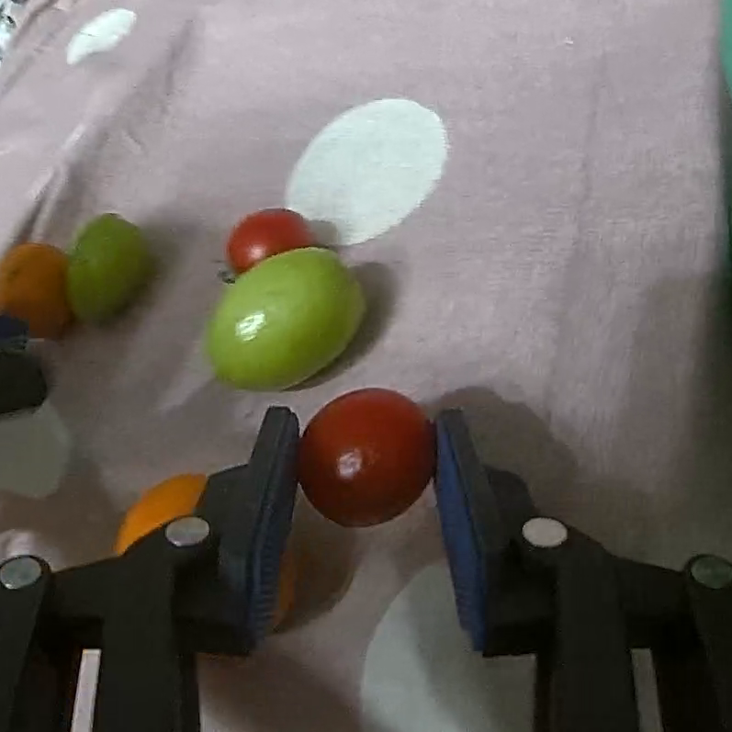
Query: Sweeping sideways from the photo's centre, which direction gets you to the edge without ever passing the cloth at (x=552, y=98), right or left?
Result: left
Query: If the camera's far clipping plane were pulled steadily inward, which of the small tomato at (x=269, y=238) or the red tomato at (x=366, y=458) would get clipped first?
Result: the small tomato
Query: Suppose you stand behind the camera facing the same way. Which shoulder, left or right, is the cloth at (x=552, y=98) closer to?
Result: right
